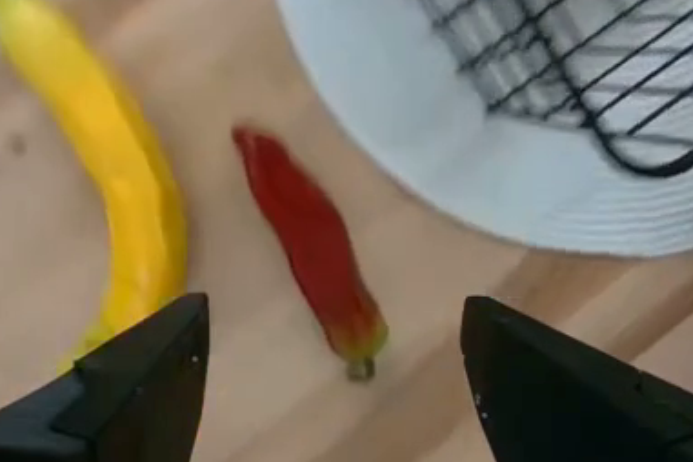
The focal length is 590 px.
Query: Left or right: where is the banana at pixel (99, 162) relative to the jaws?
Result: Left
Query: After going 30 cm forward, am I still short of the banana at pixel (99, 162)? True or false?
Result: False
